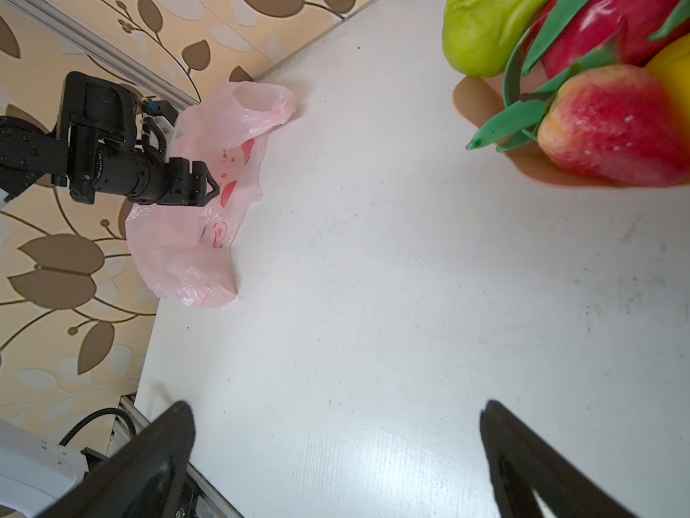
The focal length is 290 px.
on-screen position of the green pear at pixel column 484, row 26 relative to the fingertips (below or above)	Above.
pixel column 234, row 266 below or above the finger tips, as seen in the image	Above.
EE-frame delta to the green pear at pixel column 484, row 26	104 mm to the right, 131 mm up, 183 mm forward.
